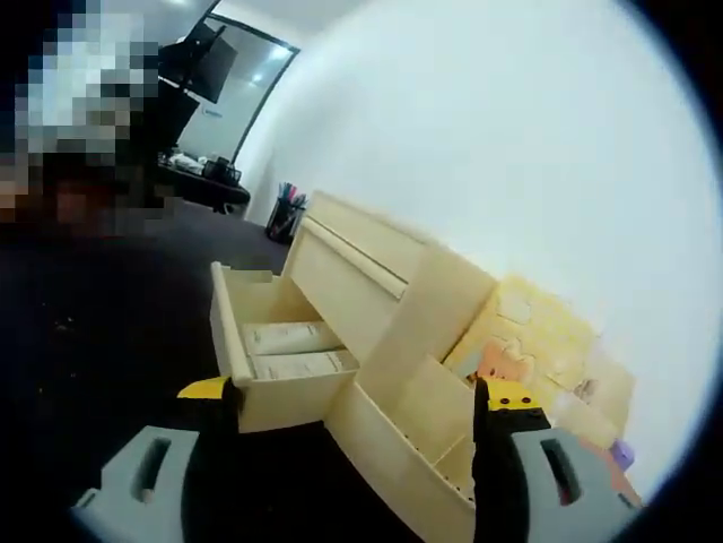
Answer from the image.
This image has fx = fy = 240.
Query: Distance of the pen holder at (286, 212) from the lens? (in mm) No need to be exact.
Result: Around 555 millimetres.
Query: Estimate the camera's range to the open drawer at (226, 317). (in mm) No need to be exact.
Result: Approximately 121 millimetres.
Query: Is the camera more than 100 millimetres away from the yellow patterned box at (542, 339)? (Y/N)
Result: Y
